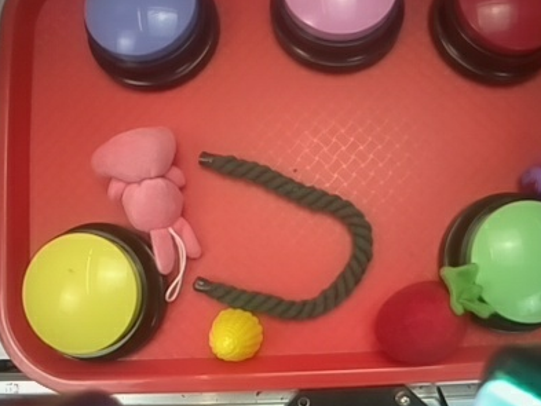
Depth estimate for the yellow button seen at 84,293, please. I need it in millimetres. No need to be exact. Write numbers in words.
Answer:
Two hundred sixty-two millimetres
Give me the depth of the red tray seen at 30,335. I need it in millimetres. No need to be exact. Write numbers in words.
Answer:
Two hundred eighty-eight millimetres
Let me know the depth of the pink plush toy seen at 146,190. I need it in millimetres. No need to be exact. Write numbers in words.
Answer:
Two hundred seventy-eight millimetres
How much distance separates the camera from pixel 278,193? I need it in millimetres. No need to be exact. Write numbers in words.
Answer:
Two hundred ninety-eight millimetres
